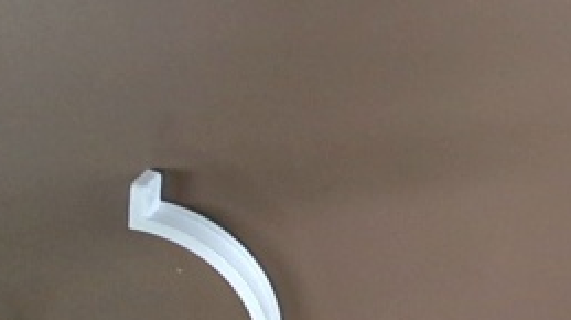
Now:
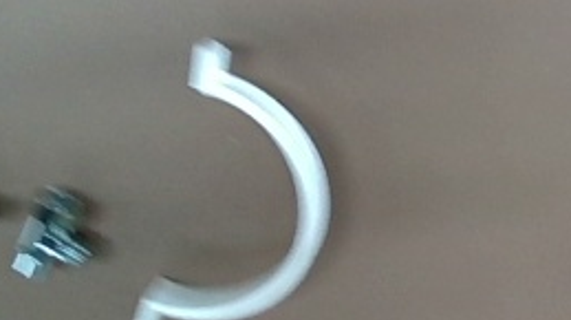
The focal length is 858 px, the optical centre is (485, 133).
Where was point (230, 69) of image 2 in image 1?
[170, 198]
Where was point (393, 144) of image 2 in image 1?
[353, 266]
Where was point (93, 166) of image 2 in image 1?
[24, 304]
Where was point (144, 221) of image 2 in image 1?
out of view
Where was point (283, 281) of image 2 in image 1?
out of view
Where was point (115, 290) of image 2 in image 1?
out of view
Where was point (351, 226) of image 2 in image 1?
out of view
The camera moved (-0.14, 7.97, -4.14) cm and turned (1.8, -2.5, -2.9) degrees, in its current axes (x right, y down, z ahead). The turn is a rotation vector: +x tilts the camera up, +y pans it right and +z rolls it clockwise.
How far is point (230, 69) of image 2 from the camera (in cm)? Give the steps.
In image 1: (170, 198)
Lens distortion: small
Without the rotation = (170, 198) rotated by (-1.8, 2.5, 2.9) degrees = (208, 209)
Disparity in y = 209 − 69 = 140 px
Pixels from centre = 209 − 133 = 76 px
Depth = (focal length × move down − pixels from centre × move ahead) ÷ disparity = (858 × 7.97 − 76 × (-4.14)) ÷ 140 = (6838.26 − (-314.64)) ÷ 140 = 7152.9 ÷ 140 = 51.1 cm
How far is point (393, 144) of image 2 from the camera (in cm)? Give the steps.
In image 1: (353, 266)
Lens distortion: small
Without the rotation = (353, 266) rotated by (-1.8, 2.5, 2.9) degrees = (383, 287)
Disparity in y = 287 − 144 = 143 px
Pixels from centre = 287 − 133 = 154 px
Depth = (focal length × move down − pixels from centre × move ahead) ÷ disparity = (858 × 7.97 − 154 × (-4.14)) ÷ 143 = (6838.26 − (-637.56)) ÷ 143 = 7475.82 ÷ 143 = 52.3 cm
